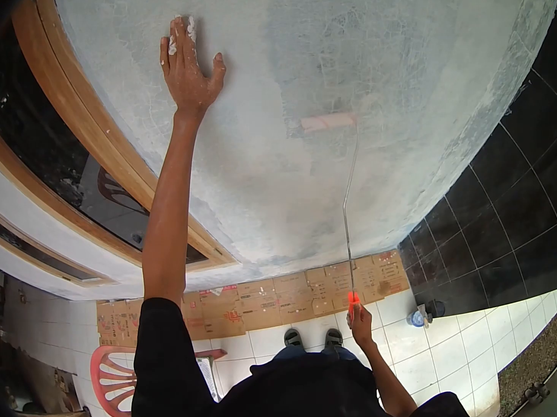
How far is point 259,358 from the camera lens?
1332 millimetres

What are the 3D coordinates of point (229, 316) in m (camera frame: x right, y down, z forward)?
(-0.362, 0.752, 1.511)

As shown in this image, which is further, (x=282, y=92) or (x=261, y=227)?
(x=261, y=227)

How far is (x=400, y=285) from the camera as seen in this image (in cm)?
144.2

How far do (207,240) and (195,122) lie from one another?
629mm

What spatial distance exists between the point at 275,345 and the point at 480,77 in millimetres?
1700

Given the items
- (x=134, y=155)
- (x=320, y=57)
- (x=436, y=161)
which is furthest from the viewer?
(x=436, y=161)

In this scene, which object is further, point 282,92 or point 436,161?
point 436,161

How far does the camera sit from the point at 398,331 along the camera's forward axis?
1.305 metres

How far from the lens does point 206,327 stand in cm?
150.3

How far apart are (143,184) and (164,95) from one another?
0.881 ft

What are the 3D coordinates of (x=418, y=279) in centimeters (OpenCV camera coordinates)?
(93.0, 48.6, 131.7)

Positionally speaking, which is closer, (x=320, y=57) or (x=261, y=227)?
(x=320, y=57)

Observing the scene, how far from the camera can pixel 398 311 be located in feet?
4.452

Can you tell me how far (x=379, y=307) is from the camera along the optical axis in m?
1.394

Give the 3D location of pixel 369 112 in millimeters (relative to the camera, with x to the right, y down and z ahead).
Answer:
(192, -212, 450)

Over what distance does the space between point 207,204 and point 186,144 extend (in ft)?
1.165

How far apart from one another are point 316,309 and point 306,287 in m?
0.170

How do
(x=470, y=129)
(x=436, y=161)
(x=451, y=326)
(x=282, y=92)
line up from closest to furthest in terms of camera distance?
(x=282, y=92), (x=470, y=129), (x=436, y=161), (x=451, y=326)

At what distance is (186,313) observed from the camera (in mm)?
1569

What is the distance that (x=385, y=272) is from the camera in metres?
1.512

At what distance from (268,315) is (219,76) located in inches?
59.12

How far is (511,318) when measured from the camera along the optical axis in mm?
1065
